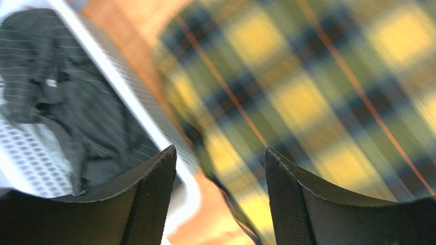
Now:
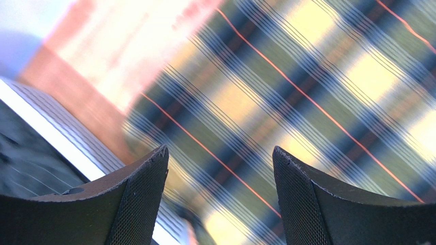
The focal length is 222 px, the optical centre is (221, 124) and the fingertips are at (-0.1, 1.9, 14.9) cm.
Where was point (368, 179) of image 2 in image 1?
[371, 141]
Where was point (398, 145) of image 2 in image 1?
[408, 113]
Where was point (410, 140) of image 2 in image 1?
[422, 109]
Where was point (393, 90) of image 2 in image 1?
[423, 53]
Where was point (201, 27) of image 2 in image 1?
out of view
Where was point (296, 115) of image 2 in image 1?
[313, 63]
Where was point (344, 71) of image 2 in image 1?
[378, 27]
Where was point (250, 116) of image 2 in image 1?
[266, 55]
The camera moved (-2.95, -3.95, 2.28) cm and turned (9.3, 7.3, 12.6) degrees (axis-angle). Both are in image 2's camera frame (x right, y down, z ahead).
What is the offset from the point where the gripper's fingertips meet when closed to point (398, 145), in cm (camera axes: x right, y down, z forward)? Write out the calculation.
Match in image 1: (408, 113)
Lens distortion: small
Without the rotation = (408, 113) rotated by (-9.3, -7.3, -12.6) degrees = (361, 114)
Shift in x = 361 - 398 = -37 px
Pixels from centre = 361 - 221 = 140 px
Depth = (focal length * move right - pixels from centre * move ahead) / shift = (222 * (-2.95) - 140 * 2.28) / (-37) = (-654.9 - 319.2) / (-37) = -974.1 / (-37) = 26.3 cm
Right of the camera ~ 21.3 cm
Down from the camera ~ 2.5 cm
Offset = (right, down, depth) - fingertips = (21.3, 2.5, 26.3) - (-0.1, 1.9, 14.9) = (21.4, 0.6, 11.4) cm
Is that point where the fingertips would close? no
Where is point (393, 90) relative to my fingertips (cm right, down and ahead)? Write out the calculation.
Match in image 1: (423, 53)
Lens distortion: small
Without the rotation = (423, 53) rotated by (-9.3, -7.3, -12.6) degrees = (356, 62)
Shift in x = 356 - 393 = -37 px
Pixels from centre = 356 - 221 = 135 px
Depth = (focal length * move right - pixels from centre * move ahead) / shift = (222 * (-2.95) - 135 * 2.28) / (-37) = (-654.9 - 307.8) / (-37) = -962.7 / (-37) = 26.0 cm
Right of the camera ~ 20.5 cm
Down from the camera ~ -4.1 cm
Offset = (right, down, depth) - fingertips = (20.5, -4.1, 26.0) - (-0.1, 1.9, 14.9) = (20.6, -6.0, 11.1) cm
Is that point where the fingertips would close? no
